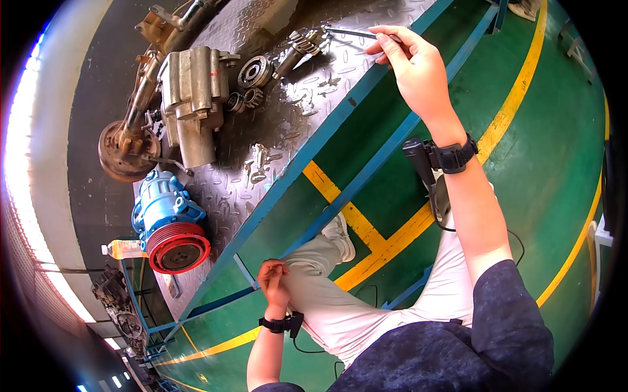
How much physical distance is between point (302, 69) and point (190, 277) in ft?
1.659

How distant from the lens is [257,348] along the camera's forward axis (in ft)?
1.142

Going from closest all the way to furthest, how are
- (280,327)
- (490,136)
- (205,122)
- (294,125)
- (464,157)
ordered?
(464,157) < (294,125) < (205,122) < (280,327) < (490,136)

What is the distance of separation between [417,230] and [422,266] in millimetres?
179

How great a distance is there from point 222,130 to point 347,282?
2.923ft

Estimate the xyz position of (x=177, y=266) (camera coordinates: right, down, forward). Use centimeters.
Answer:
(-25.4, 15.2, 29.3)

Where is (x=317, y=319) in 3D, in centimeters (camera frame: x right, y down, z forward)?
(1.4, 32.9, 41.7)

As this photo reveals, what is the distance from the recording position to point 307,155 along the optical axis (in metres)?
0.276

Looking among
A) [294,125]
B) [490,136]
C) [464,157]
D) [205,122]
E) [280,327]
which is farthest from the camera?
[490,136]

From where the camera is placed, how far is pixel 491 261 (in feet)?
0.601

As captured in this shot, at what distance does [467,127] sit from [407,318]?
0.838m

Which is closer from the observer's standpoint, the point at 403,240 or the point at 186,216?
the point at 186,216

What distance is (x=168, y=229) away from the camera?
10.23 inches

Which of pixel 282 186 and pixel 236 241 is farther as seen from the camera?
pixel 236 241

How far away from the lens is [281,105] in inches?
11.32

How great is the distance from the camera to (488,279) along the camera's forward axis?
17.1 cm

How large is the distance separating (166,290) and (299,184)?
83.9 centimetres

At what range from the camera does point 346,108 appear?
259 millimetres

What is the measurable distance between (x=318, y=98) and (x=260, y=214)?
0.634ft

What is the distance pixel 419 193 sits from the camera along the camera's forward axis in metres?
0.782

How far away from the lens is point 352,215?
0.937m

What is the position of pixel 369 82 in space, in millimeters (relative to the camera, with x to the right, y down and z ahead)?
(79, -140, 239)
